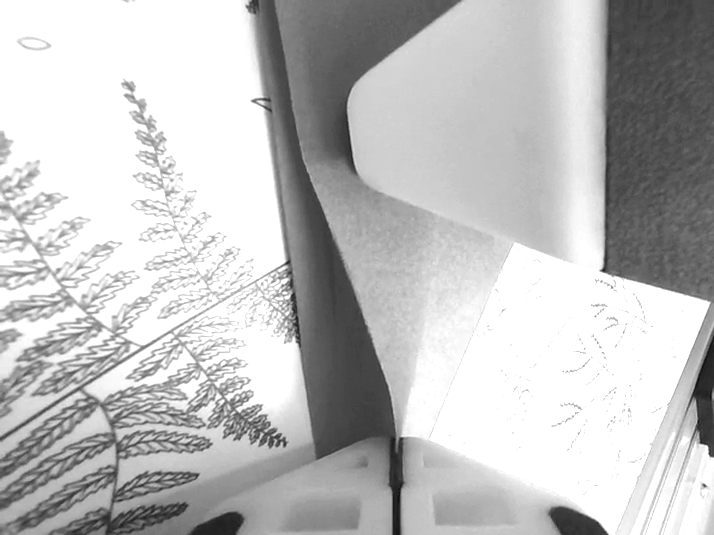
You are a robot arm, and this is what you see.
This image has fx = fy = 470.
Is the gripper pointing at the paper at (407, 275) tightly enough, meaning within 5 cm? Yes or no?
yes
